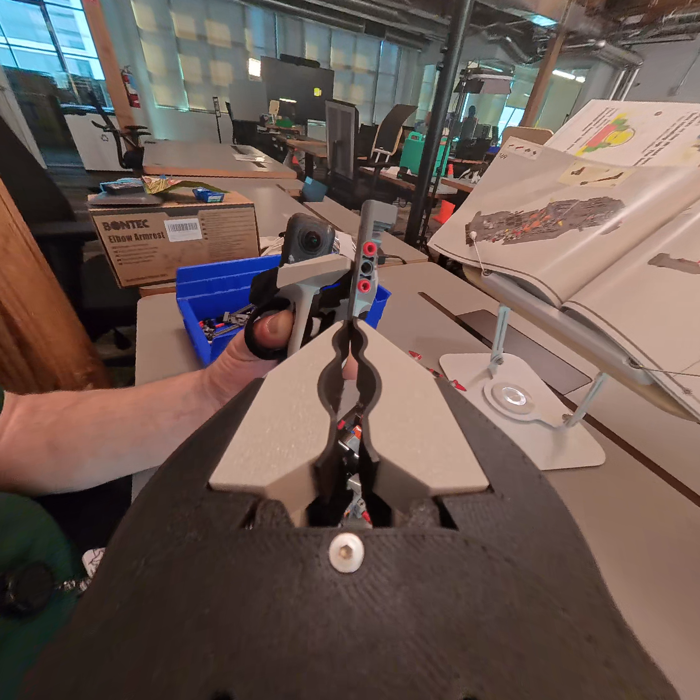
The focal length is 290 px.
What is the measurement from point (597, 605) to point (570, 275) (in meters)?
0.36

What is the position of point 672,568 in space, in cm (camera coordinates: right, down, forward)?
(32.7, 22.2, 29.7)

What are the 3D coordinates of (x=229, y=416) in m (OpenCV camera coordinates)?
(-0.033, 0.018, 0.081)

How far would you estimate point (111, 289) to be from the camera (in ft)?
3.00

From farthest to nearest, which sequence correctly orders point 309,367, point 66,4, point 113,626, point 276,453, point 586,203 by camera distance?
point 66,4
point 586,203
point 309,367
point 276,453
point 113,626

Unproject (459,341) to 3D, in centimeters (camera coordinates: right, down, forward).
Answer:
(21.5, -1.6, 57.6)

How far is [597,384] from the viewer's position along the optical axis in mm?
331

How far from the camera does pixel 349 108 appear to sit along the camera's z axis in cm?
138.6

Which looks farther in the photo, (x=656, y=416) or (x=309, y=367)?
(x=656, y=416)

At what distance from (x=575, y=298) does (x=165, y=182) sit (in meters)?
0.69

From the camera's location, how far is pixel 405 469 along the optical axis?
0.07 m

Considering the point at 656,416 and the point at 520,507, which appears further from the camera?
the point at 656,416

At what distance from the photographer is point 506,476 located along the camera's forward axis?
0.07 metres

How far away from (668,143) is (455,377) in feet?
1.24

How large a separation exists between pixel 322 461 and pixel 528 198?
0.50 metres

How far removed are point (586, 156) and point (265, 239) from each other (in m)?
0.69

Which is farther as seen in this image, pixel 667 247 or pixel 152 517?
pixel 667 247

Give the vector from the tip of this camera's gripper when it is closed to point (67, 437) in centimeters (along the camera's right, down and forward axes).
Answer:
(-26.0, 9.5, 11.7)

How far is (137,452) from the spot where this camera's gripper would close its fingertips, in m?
0.27

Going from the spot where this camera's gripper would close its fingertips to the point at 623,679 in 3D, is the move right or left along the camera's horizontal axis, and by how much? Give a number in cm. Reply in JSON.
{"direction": "right", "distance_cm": 3.5}

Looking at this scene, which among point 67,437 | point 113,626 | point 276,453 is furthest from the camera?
point 67,437

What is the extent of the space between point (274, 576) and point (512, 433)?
1.444 ft

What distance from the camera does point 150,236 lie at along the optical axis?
1.816ft

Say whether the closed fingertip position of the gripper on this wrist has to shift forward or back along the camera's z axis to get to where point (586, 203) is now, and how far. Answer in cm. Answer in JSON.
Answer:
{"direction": "forward", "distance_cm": 20.2}

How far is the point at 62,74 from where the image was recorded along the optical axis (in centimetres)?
414.7

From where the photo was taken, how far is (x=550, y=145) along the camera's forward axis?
0.44 meters

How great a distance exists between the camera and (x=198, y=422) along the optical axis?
0.27 metres
